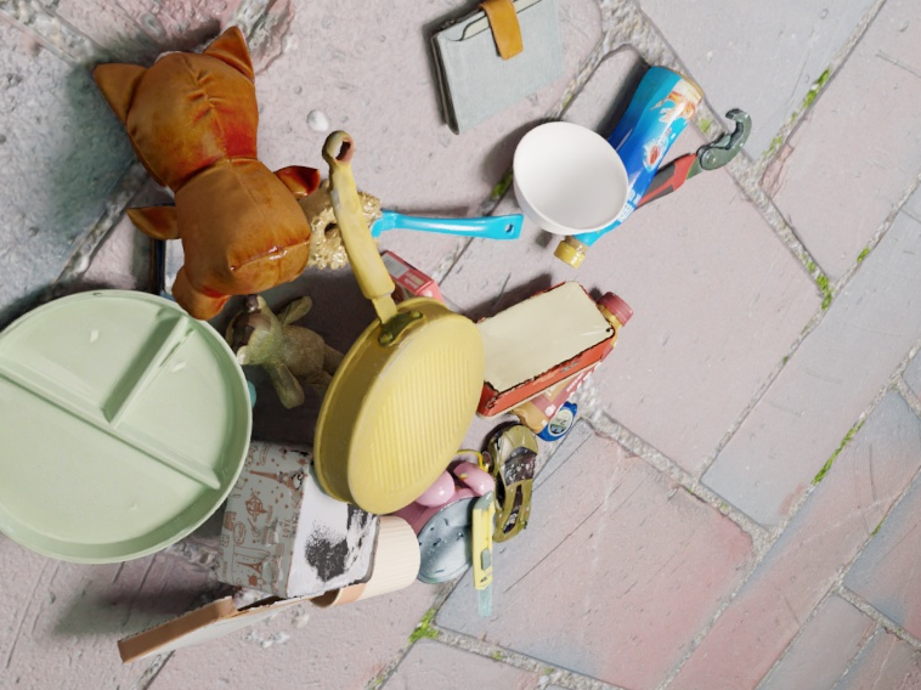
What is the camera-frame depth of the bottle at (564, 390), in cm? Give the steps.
Edges: (626, 302), (530, 429)
True size across the line of sight ~ 17.7 cm
Apparent size = sqrt((626 - 530)**2 + (429 - 302)**2) = 159 px
Focal length ~ 1110 px
Depth = focal length * true size / apparent size = 1110 * 17.7 / 159 = 123.6 cm
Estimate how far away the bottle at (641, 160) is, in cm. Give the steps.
Edges: (679, 74), (566, 264)
True size across the line of sight ~ 22.6 cm
Apparent size = sqrt((679 - 566)**2 + (264 - 74)**2) = 221 px
Depth = focal length * true size / apparent size = 1110 * 22.6 / 221 = 113.5 cm
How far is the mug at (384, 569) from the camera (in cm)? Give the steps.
Edges: (400, 517), (323, 607)
True size across the line of sight ~ 12.4 cm
Apparent size = sqrt((400 - 323)**2 + (607 - 517)**2) = 118 px
Depth = focal length * true size / apparent size = 1110 * 12.4 / 118 = 116.6 cm
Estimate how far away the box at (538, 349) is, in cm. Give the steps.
Edges: (481, 392), (618, 326)
True size across the line of sight ~ 15.7 cm
Apparent size = sqrt((618 - 481)**2 + (392 - 326)**2) = 152 px
Depth = focal length * true size / apparent size = 1110 * 15.7 / 152 = 114.7 cm
